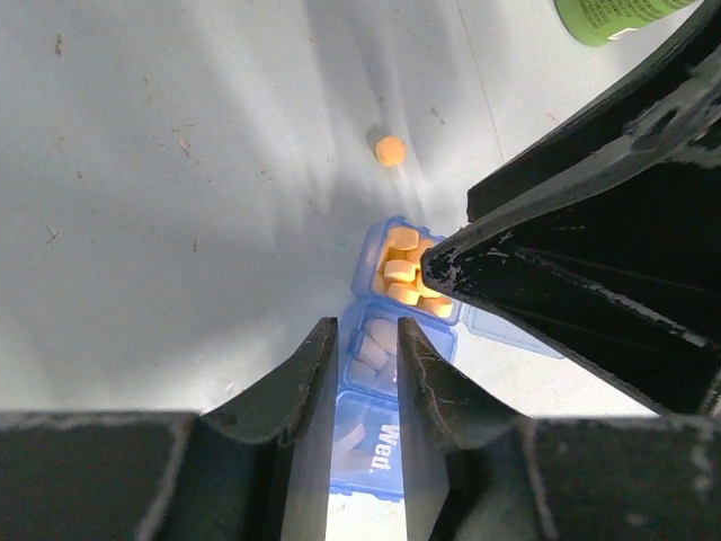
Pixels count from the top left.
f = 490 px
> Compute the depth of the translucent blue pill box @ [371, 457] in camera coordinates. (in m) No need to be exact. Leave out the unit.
0.15
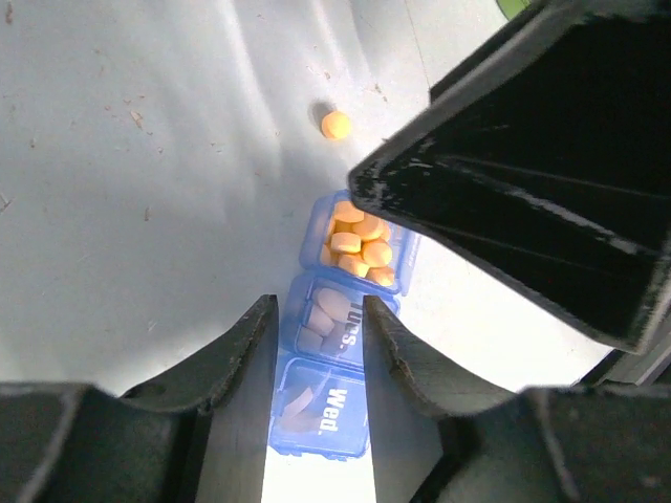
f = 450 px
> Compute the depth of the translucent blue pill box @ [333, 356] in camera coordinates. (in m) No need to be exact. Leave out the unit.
0.15
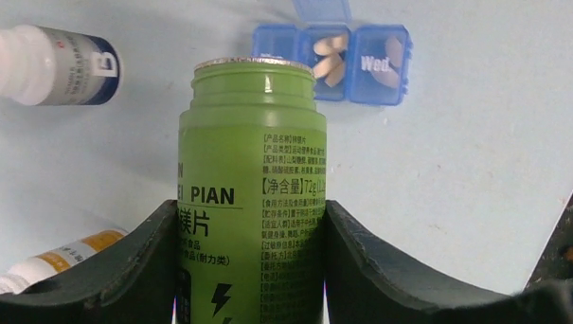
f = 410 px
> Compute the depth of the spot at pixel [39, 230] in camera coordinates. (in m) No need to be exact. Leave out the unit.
0.35
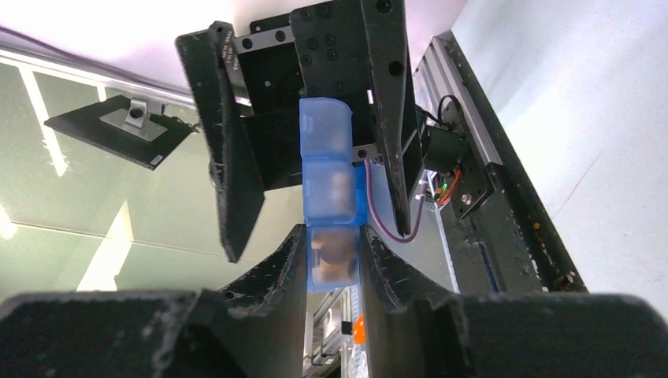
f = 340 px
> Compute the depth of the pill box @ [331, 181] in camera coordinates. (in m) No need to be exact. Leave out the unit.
0.14
